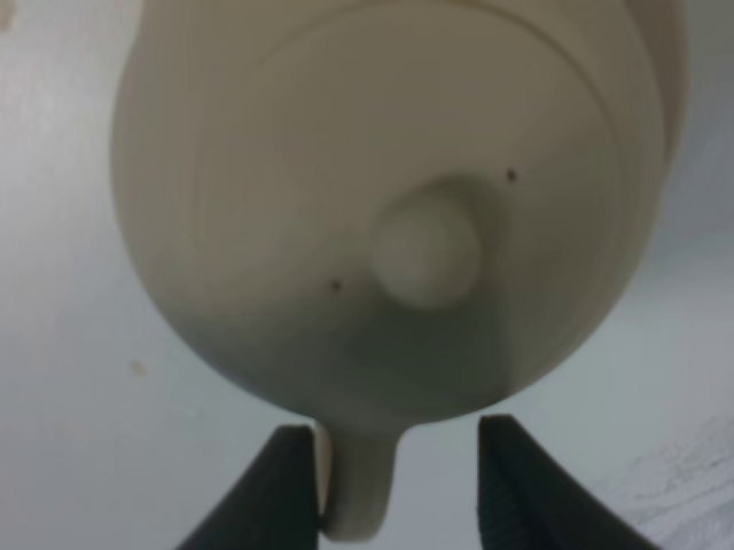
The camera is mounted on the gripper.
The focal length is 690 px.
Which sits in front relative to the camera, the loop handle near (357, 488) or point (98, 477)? loop handle near (357, 488)
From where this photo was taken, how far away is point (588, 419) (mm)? 200
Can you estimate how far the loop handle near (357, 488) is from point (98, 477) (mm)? 109
